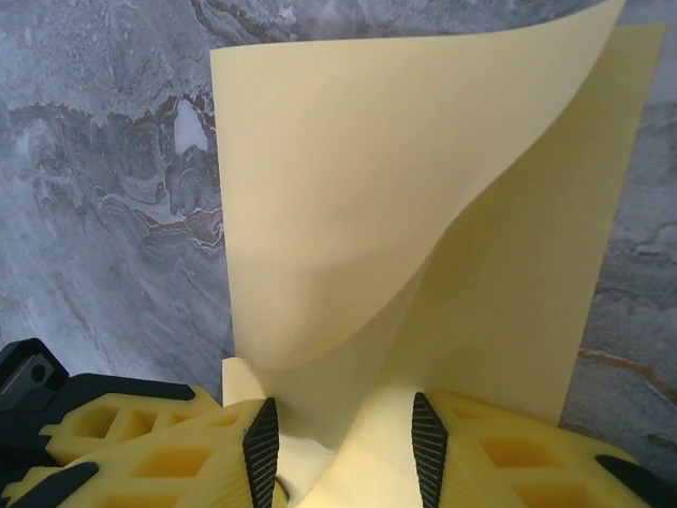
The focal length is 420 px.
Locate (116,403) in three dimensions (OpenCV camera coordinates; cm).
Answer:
(-6.6, 4.5, 12.4)

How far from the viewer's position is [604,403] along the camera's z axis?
0.226 feet

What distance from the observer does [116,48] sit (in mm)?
167

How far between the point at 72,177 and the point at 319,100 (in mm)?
197

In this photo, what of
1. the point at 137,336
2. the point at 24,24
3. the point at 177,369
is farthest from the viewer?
the point at 24,24

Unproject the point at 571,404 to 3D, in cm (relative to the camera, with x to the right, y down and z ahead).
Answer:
(4.1, 2.6, 7.3)

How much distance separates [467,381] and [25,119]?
1.059 ft

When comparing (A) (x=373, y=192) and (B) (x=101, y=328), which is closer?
(A) (x=373, y=192)

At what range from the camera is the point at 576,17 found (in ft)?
0.204

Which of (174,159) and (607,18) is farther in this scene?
(174,159)

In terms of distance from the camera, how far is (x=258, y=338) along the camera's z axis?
133 millimetres

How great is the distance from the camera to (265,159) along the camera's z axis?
0.370ft

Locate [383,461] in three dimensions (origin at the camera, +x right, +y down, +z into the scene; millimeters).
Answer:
(12, 53, 106)

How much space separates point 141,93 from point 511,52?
14.1 centimetres

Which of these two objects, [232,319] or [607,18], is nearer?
[607,18]

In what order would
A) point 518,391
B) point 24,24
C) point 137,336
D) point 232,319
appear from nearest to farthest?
point 518,391
point 232,319
point 137,336
point 24,24

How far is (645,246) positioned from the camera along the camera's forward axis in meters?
0.061

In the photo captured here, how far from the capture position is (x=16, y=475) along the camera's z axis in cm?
10.8

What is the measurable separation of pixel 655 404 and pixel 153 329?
186mm

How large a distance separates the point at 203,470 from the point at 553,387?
2.38 inches

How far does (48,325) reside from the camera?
343 millimetres

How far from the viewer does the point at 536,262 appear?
0.072 meters

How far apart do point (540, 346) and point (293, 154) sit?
7.0 centimetres
